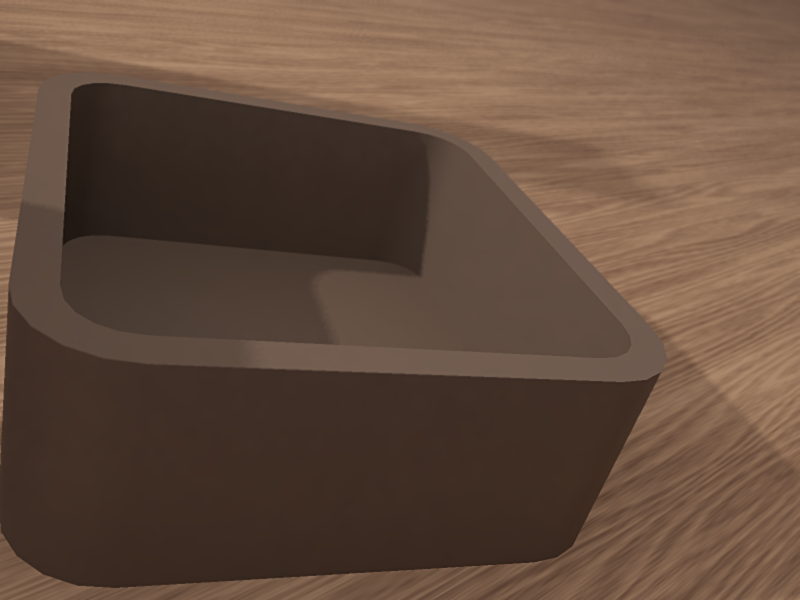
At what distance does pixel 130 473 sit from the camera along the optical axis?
0.421 feet

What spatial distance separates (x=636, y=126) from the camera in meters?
0.535

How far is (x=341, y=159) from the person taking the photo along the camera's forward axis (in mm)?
242

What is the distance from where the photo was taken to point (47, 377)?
0.397ft

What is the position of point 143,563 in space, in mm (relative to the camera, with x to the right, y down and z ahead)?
(-43, 44, 139)

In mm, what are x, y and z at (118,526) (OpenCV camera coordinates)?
(-45, 36, 134)

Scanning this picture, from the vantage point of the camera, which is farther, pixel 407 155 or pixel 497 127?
pixel 497 127

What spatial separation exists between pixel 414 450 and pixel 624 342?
0.052m

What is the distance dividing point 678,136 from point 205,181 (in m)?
0.395

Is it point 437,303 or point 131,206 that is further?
point 437,303

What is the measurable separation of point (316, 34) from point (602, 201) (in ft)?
0.754

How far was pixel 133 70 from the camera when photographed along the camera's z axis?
36.9 centimetres

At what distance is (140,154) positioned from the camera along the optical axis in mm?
224

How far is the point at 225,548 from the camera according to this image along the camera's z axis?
0.470ft

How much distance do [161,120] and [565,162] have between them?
9.93 inches

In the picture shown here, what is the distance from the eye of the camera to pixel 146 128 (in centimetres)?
22.1

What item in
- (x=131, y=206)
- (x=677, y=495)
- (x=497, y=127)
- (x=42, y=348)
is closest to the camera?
(x=42, y=348)
